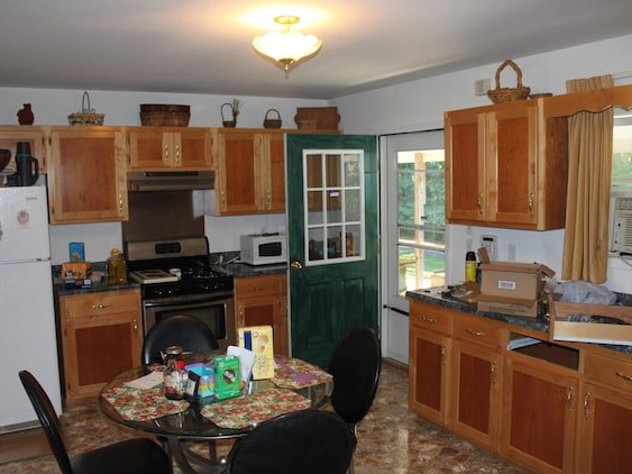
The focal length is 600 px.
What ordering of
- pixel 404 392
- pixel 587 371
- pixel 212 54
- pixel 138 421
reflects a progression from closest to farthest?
pixel 138 421 → pixel 587 371 → pixel 212 54 → pixel 404 392

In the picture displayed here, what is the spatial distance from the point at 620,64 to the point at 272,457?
9.31 feet

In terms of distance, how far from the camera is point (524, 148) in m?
3.54

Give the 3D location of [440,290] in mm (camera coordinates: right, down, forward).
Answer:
(846, 363, 4122)

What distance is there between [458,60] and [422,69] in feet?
1.15

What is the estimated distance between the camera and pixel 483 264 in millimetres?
3602

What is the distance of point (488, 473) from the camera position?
11.3ft

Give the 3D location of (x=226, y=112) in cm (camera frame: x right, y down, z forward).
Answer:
(-82, -113, 547)

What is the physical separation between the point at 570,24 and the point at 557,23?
0.08m

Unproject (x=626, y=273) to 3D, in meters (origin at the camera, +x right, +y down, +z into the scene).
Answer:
(1.74, 0.20, 3.43)

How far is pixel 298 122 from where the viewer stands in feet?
18.1

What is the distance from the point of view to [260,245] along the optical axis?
5.25 m

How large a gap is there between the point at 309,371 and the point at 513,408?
1.27 meters

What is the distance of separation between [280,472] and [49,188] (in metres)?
3.33

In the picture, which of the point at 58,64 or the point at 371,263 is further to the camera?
the point at 371,263

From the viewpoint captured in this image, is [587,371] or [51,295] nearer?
[587,371]

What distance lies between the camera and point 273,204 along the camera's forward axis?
5332 mm

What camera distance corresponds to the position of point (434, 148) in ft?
15.8

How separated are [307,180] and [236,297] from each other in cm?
113

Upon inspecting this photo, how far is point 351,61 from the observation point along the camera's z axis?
395 cm

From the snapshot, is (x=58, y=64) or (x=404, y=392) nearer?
(x=58, y=64)

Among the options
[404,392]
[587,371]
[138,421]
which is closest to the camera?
[138,421]

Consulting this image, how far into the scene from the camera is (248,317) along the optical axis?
5.02m
